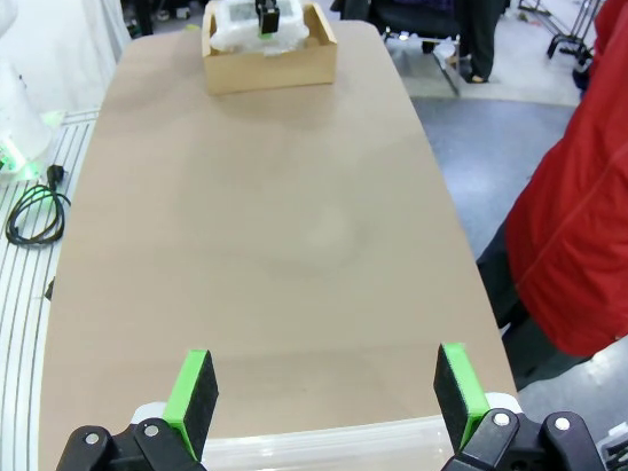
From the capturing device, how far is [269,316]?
50.3 centimetres

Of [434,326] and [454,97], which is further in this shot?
[454,97]

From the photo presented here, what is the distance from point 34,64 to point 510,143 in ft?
8.045

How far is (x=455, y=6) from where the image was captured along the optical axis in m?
2.117

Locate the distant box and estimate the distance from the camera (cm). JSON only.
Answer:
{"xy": [274, 64], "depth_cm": 71.4}

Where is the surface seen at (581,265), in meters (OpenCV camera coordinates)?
(0.391, 0.043, 0.524)

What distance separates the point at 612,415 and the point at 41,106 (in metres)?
2.965

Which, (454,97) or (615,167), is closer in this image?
(615,167)

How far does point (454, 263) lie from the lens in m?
0.556

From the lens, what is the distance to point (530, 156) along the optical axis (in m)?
2.012

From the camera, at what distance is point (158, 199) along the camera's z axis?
600 mm

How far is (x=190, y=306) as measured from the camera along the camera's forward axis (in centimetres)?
50.6

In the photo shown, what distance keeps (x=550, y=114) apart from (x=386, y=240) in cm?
230.2

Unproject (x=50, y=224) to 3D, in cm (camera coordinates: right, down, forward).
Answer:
(-52.3, -2.4, 71.8)

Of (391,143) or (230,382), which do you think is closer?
(230,382)

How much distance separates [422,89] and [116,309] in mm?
2162

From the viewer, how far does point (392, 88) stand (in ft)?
2.537

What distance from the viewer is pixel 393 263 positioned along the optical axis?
1.813 feet
